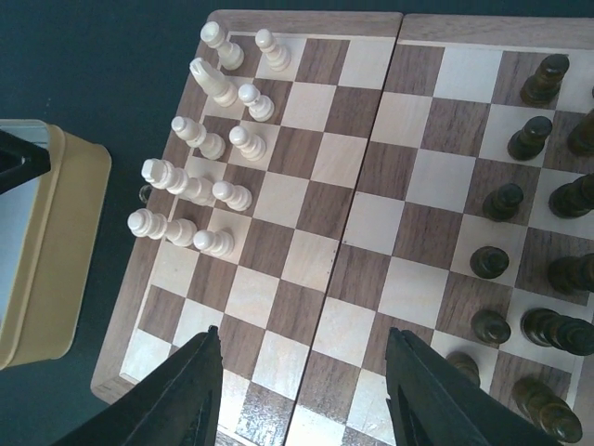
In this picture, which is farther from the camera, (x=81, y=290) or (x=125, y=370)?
(x=81, y=290)

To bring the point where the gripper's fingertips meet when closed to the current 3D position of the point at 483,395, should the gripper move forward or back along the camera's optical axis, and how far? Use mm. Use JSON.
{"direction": "back", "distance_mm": 36}

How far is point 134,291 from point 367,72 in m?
0.208

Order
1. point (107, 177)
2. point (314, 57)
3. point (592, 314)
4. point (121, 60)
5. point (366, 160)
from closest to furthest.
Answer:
point (592, 314) < point (366, 160) < point (314, 57) < point (107, 177) < point (121, 60)

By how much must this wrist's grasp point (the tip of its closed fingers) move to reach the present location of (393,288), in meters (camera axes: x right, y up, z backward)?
(0.050, -0.001, -0.096)

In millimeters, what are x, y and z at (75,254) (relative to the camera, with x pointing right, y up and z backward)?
(-171, -24, -283)

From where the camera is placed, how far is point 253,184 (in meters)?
0.231

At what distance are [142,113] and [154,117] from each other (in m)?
0.014

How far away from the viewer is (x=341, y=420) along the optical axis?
189 millimetres

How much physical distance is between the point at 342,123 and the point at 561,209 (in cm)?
12.0

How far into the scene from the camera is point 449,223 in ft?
0.616

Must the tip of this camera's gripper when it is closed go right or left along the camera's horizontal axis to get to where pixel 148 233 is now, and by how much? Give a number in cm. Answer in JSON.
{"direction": "left", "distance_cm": 8.3}

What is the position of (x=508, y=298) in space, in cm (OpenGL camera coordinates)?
(10.4, -3.6, -17.3)

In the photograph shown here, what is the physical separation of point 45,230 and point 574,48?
1.125 feet

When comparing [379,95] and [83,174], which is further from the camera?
[83,174]

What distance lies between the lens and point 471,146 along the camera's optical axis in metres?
0.190

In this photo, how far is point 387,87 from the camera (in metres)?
0.211

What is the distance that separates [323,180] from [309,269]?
53 millimetres

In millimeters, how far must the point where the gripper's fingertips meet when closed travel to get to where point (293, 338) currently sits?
113

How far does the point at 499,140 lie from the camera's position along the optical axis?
0.186 metres

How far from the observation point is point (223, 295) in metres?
0.225

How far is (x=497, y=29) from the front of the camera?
0.643 feet

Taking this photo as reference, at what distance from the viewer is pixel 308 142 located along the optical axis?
222 mm

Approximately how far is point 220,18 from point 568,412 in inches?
11.76

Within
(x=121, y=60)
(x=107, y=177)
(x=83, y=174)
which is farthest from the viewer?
(x=121, y=60)

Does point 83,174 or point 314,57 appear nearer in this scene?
point 314,57

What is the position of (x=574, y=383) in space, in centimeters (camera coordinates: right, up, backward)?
(12.5, -7.1, -16.0)
